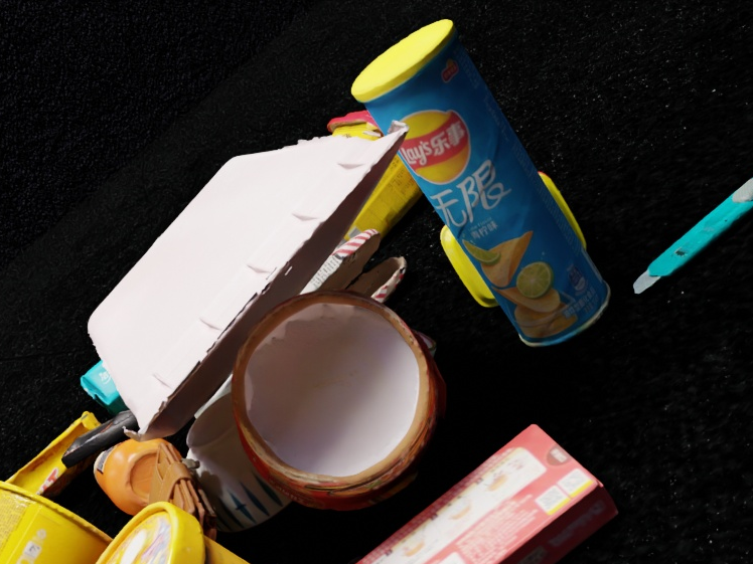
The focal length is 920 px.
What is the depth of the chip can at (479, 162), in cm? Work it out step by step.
Edge pixels: (394, 45), (569, 339)
True size across the view ≈ 21.9 cm
Apparent size = sqrt((569 - 394)^2 + (339 - 45)^2) = 342 px
Depth = focal length * true size / apparent size = 920 * 21.9 / 342 = 58.9 cm
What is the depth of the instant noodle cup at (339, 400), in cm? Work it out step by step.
Edge pixels: (338, 291), (338, 510)
True size across the view ≈ 13.1 cm
Apparent size = 510 - 291 = 219 px
Depth = focal length * true size / apparent size = 920 * 13.1 / 219 = 55.0 cm
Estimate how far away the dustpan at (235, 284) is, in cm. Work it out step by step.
Edge pixels: (402, 124), (137, 433)
True size across the view ≈ 26.9 cm
Apparent size = sqrt((402 - 137)^2 + (433 - 124)^2) = 407 px
Depth = focal length * true size / apparent size = 920 * 26.9 / 407 = 60.8 cm
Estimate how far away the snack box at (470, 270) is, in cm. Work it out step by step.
Edge pixels: (457, 275), (570, 208)
True size across the view ≈ 9.8 cm
Apparent size = sqrt((570 - 457)^2 + (275 - 208)^2) = 131 px
Depth = focal length * true size / apparent size = 920 * 9.8 / 131 = 68.8 cm
